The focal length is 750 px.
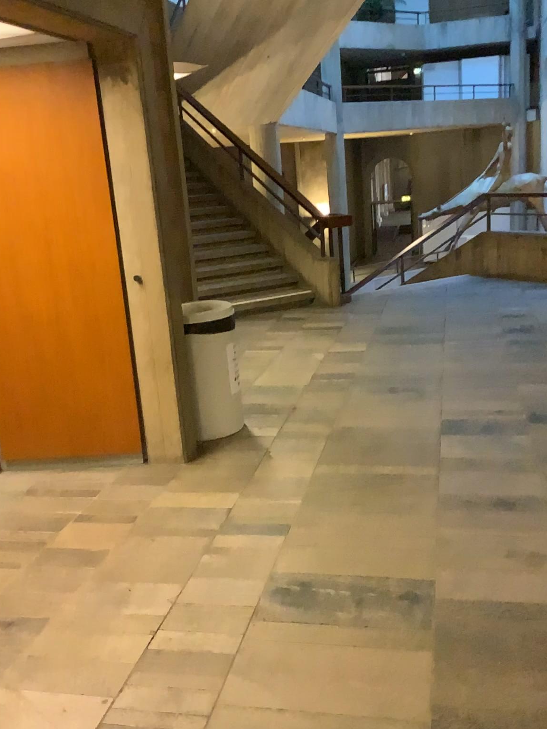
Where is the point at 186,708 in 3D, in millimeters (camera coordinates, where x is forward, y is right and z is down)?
(2169, -247, 972)

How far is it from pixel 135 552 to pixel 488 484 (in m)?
1.56

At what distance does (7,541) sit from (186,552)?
811mm

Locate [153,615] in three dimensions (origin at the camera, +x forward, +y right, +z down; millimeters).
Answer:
(2626, -410, 863)

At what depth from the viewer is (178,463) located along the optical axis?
3.95m

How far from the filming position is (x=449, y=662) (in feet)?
7.41

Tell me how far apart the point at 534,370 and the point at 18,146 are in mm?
3355

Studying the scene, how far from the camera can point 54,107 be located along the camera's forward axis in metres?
3.57

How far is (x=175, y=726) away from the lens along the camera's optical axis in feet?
6.91

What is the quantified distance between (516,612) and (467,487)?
954 mm

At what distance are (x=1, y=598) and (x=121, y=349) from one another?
143 centimetres

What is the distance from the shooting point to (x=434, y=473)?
3557mm

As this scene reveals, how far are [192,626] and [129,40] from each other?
2488mm

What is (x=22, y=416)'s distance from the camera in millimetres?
4003

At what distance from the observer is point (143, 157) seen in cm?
359

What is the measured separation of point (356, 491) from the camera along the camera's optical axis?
344cm

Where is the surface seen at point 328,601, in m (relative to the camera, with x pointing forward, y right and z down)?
(2.61, 0.19, 0.81)

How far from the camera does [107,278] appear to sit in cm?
378
